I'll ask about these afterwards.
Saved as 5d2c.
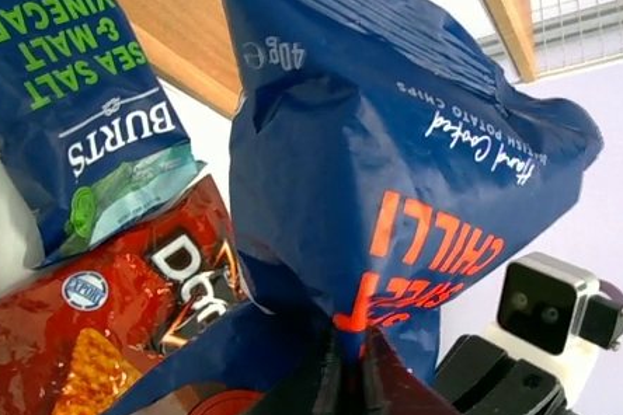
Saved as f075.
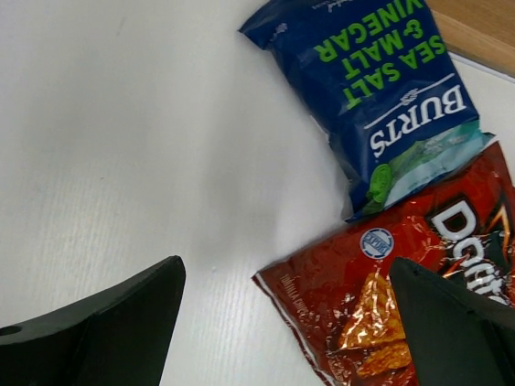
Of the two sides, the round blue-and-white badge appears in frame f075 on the right.
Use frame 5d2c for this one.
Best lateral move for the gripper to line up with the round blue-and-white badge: left.
